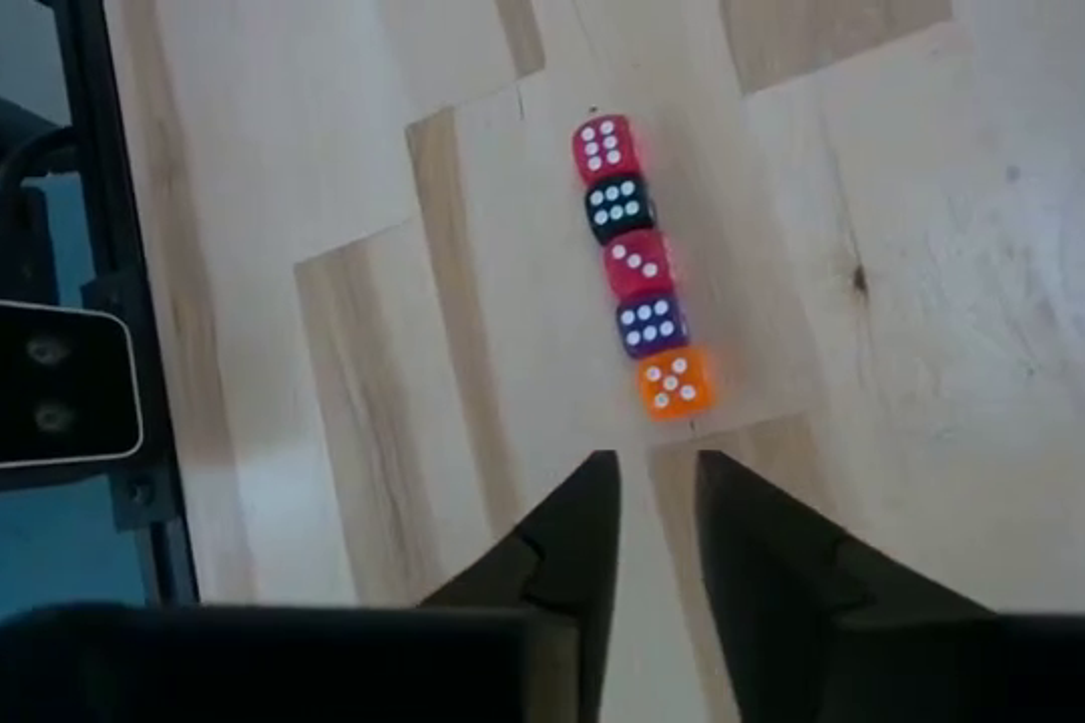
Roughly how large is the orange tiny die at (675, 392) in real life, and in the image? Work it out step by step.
True size ≈ 1.4 cm
Opposite edges: (667, 352), (681, 417)
Apparent size = √((681 − 667)² + (417 − 352)²) = 66 px
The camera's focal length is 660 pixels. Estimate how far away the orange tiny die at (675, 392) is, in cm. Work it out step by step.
Distance from the camera = focal length × true size ÷ apparent size = 660 × 1.4 ÷ 66 = 14.0 cm
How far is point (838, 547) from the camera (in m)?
0.071
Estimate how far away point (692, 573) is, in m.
0.150
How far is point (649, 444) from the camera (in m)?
0.155
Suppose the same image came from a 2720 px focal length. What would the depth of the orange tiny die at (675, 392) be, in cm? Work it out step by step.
Distance from the camera = focal length × true size ÷ apparent size = 2720 × 1.4 ÷ 66 = 57.7 cm
